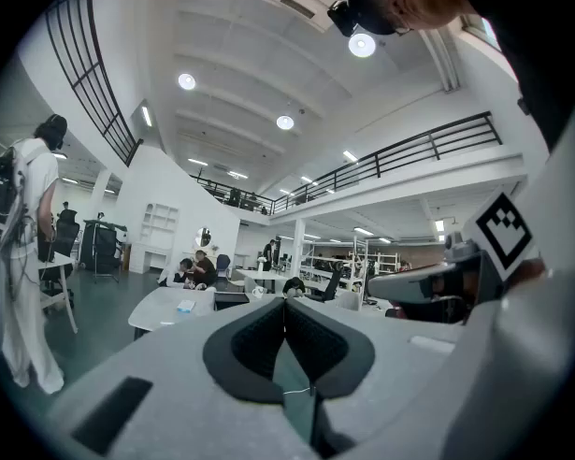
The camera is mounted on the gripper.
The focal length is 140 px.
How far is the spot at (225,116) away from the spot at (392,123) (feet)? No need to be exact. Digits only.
20
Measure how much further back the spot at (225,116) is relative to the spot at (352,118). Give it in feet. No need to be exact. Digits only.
4
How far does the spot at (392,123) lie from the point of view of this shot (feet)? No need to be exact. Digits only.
10
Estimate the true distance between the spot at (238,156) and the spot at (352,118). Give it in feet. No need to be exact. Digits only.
20
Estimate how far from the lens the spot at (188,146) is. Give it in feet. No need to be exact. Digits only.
20
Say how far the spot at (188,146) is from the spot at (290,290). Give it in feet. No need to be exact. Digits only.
28
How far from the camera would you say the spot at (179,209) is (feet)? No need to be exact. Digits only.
11
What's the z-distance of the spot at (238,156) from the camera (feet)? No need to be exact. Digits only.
23
